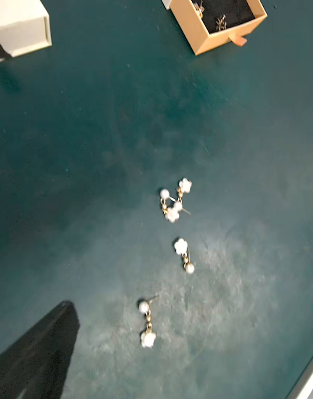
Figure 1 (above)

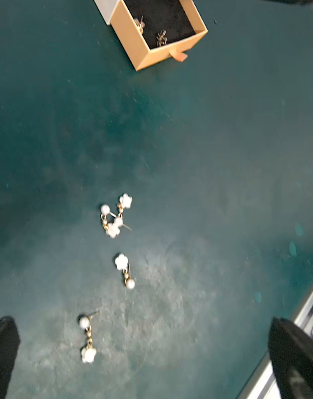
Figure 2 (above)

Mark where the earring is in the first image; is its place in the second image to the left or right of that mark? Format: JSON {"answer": "left"}
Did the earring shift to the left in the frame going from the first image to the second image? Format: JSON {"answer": "yes"}
